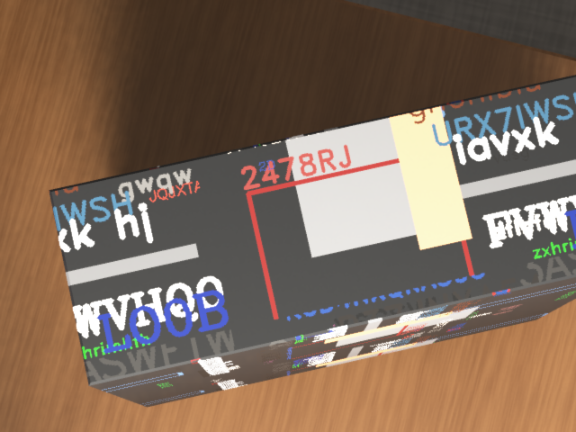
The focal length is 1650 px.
Q: From where this photo was taken, how far away is the box located at x=324, y=246?
A: 485 mm
Q: Of the two, the surface at x=384, y=351 and the surface at x=499, y=121, which one is farther back?
A: The surface at x=384, y=351
Q: Which one is less deep in the scene, the surface at x=474, y=259 or the surface at x=345, y=361?
A: The surface at x=474, y=259
Q: Of the surface at x=115, y=34 and the surface at x=219, y=379, which lies nearer to the camera?
A: The surface at x=219, y=379
